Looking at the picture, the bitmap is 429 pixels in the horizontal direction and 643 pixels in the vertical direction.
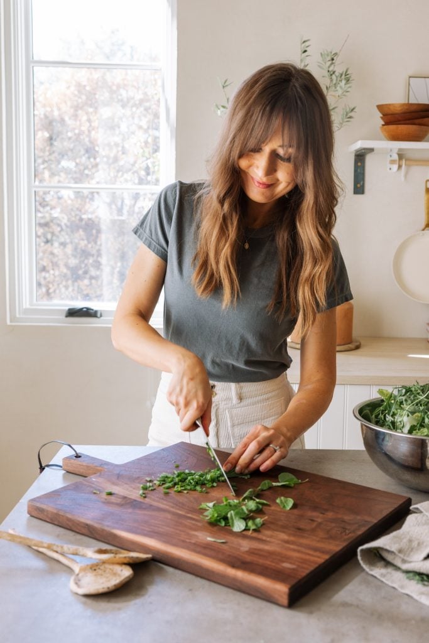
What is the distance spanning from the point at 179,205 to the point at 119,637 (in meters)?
1.04

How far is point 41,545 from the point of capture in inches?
40.4

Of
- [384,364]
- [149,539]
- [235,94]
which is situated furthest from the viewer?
[384,364]

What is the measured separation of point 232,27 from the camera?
2887 millimetres

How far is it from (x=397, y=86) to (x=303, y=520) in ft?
7.77

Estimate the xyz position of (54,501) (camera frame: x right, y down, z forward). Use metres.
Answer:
(-0.27, 0.30, 1.16)

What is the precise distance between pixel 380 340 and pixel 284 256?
5.12 ft

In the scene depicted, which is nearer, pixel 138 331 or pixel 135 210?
pixel 138 331

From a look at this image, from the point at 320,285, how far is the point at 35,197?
1870 mm

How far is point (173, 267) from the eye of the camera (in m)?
1.62

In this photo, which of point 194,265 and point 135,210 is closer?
point 194,265

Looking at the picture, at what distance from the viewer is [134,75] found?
302cm

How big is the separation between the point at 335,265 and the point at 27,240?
71.1 inches

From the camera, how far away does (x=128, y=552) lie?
1.00 m

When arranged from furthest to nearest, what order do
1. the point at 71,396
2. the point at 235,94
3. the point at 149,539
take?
1. the point at 71,396
2. the point at 235,94
3. the point at 149,539

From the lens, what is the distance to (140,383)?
3.04m

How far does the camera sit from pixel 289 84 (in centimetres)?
143

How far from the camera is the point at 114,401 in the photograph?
3051mm

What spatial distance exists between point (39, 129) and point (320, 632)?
2.64m

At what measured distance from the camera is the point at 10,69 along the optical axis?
9.64 ft

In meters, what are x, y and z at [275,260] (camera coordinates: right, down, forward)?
(0.14, -0.14, 1.62)

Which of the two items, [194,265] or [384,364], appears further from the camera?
[384,364]

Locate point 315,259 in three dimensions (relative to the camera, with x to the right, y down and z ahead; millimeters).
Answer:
(228, -141, 1577)
